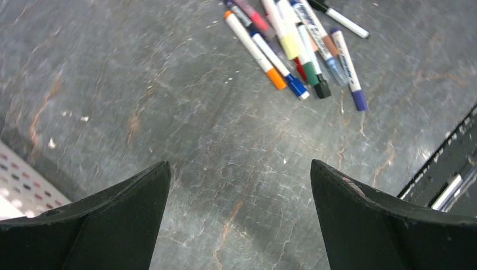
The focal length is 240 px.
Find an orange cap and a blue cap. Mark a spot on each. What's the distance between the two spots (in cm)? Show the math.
Orange cap: at (272, 73), depth ≈ 31.8 cm
Blue cap: at (358, 95), depth ≈ 33.9 cm
Offset in the image plane ≈ 12.6 cm
Depth offset = 33.9 − 31.8 = 2.1 cm
Total distance = √(offset in the image plane² + depth offset²) = √(12.6² + 2.1²) = 12.8 cm
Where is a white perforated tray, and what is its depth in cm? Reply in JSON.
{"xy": [28, 192], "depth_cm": 24.2}
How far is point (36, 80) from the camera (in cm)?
28.4
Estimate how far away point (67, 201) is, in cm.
27.8
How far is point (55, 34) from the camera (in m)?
0.288
